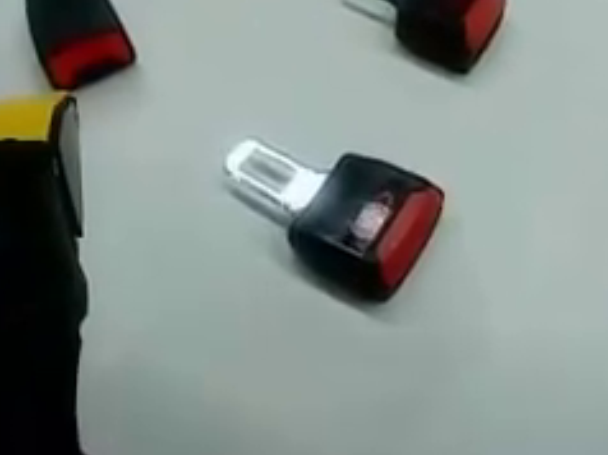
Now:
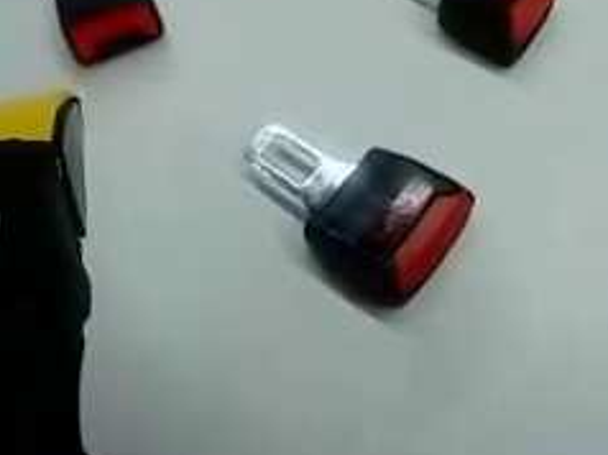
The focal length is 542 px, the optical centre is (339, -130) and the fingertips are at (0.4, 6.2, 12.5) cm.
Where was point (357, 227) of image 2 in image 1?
[338, 227]
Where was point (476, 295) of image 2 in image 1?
[454, 287]
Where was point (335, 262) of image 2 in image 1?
[319, 262]
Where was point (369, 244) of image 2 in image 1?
[351, 242]
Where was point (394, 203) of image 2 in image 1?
[371, 202]
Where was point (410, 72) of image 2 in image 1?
[370, 84]
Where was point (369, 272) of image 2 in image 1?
[352, 269]
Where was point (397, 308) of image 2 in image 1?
[382, 301]
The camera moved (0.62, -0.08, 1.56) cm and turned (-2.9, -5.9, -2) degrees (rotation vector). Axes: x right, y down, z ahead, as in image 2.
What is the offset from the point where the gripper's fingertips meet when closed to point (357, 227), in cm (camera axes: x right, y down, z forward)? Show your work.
Same point in image 1: (338, 227)
Lens distortion: noticeable, but triangulation still works here
Without the rotation = (338, 227) rotated by (2.9, 5.9, 2) degrees = (381, 191)
Parallax in y = 191 − 227 = -36 px
Pixels from centre = 191 − (-130) = 321 px
Depth = (focal length × move down − pixels from centre × move ahead) ÷ parallax = (542 × (-0.08) − 321 × 1.56) ÷ (-36) = (-43.36 − 500.76) ÷ (-36) = -544.12 ÷ (-36) = 15.1 cm
Right of the camera ≈ 0.6 cm
Down from the camera ≈ 11.9 cm
From the fingertips = (right, down, depth) − fingertips = (0.6, 11.9, 15.1) − (0.4, 6.2, 12.5) = (0.2, 5.7, 2.6) cm
Would the fingertips close on that exact spot? no
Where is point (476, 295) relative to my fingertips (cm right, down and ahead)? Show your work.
Same point in image 1: (454, 287)
Lens distortion: too large to triangulate
Depth by eye ≈ 14.8 cm
Right of the camera ≈ 5.0 cm
Down from the camera ≈ 15.6 cm
From the fingertips = (right, down, depth) − fingertips = (5.0, 15.6, 14.8) − (0.4, 6.2, 12.5) = (4.6, 9.4, 2.3) cm
Would the fingertips close on that exact spot? no
